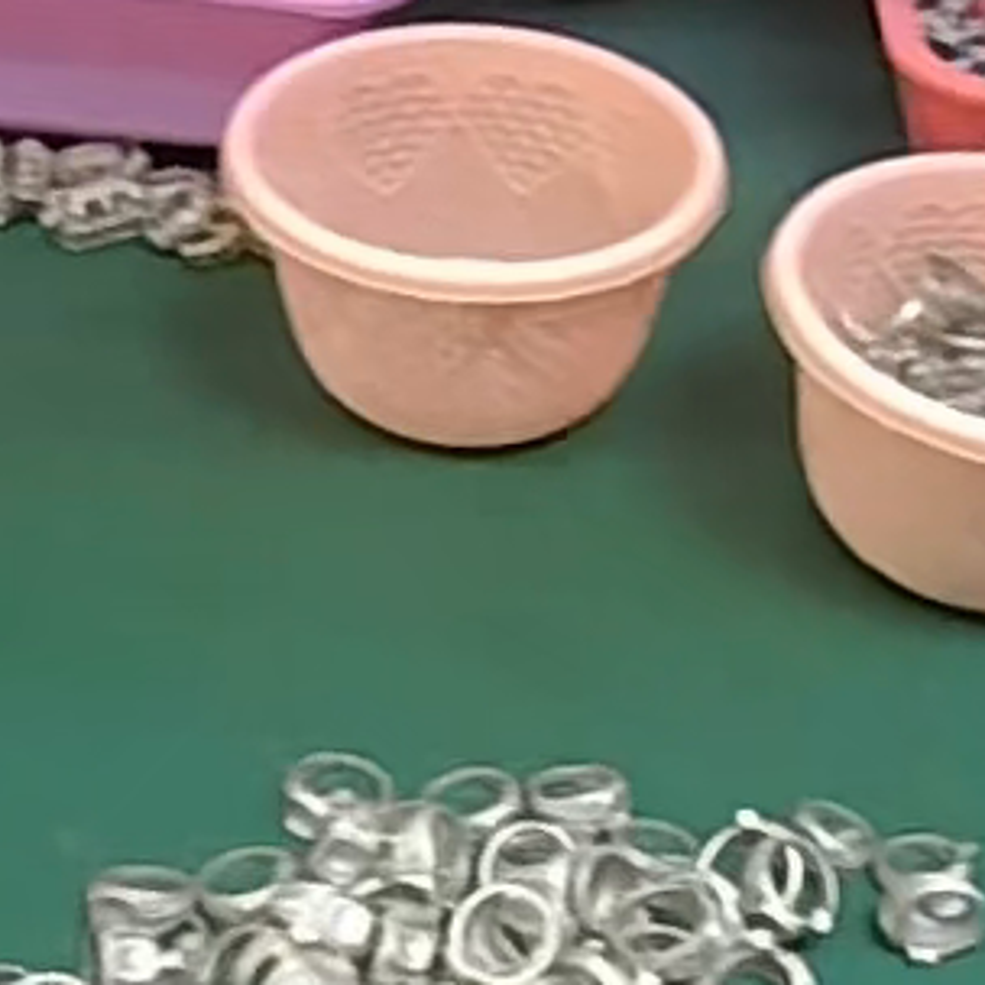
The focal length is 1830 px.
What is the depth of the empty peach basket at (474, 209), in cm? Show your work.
Edge pixels: (222, 191), (728, 191)
Real span ≈ 16.2 cm
Apparent span = 728 − 222 = 506 px
Distance from the camera = focal length × real span / apparent span = 1830 × 16.2 / 506 = 58.6 cm
